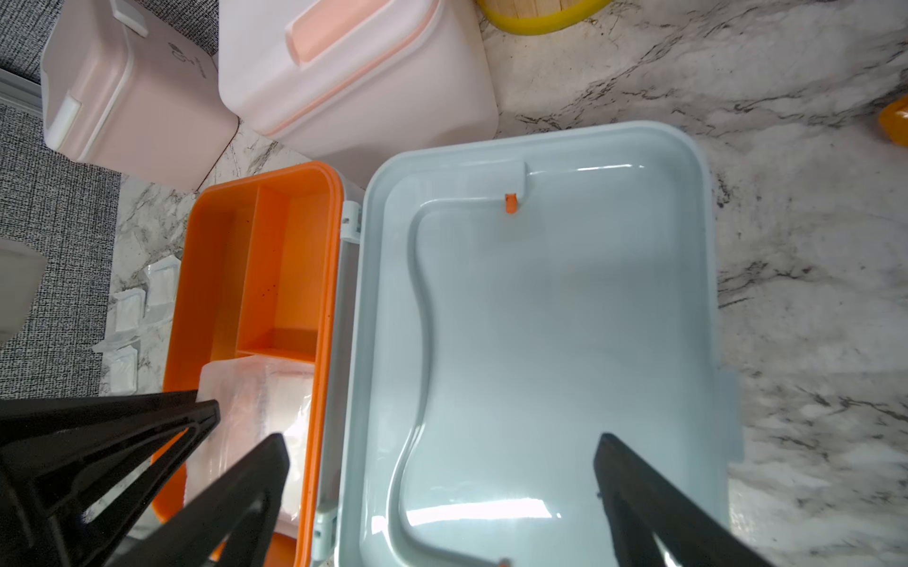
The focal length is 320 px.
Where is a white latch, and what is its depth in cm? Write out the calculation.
Location: (351, 213)
Endpoints: (350, 242), (352, 201)
Size in the image = √((352 - 350)² + (242 - 201)²) = 41 px
Real size ≈ 2.1 cm
Depth = focal length · real size / size in the image = 320 · 2.1 / 41 = 16.4 cm
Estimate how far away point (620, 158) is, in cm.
15.4
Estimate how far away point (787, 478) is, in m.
0.174
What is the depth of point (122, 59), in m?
0.348
